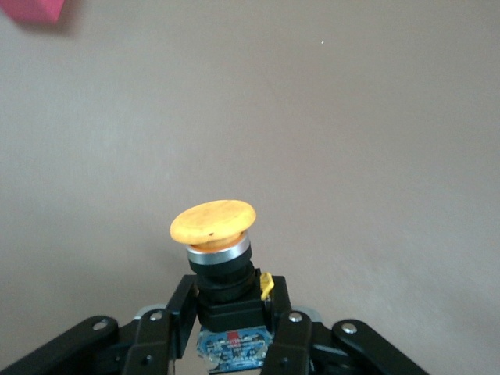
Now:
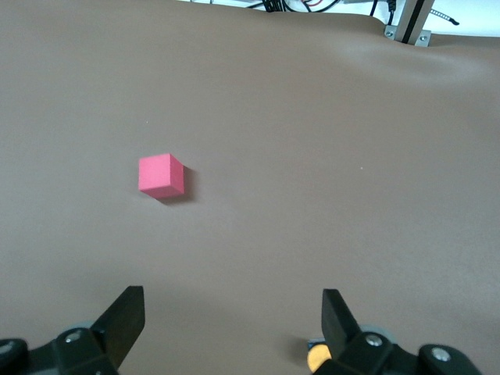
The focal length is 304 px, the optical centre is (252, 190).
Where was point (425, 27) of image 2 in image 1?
out of view
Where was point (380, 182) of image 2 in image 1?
[343, 68]
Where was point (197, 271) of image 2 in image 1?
[30, 133]
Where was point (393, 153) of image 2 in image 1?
[371, 36]
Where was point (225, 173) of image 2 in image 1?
[125, 11]
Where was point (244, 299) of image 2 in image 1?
[86, 187]
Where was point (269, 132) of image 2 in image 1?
out of view
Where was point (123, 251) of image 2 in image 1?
out of view
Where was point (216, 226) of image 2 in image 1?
[83, 78]
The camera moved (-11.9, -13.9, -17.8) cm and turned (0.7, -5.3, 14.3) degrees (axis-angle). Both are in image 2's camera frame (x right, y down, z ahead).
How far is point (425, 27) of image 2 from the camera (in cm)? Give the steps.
Same point in image 1: out of view, so can't triangulate
Depth ≈ 56.0 cm
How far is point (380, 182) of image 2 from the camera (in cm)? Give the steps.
Same point in image 1: (343, 68)
Lens distortion: small
With the camera's turn undone = (343, 68) rotated by (-0.7, 5.3, -14.3) degrees = (340, 46)
Parallax in y = 46 - 182 = -136 px
Pixels from centre = 46 - 190 = -144 px
Depth = (focal length * move down - pixels from centre * move ahead) / parallax = (304 * (-13.9) - (-144) * (-17.8)) / (-136) = (-4225.6 - 2563.2) / (-136) = -6788.8 / (-136) = 49.9 cm
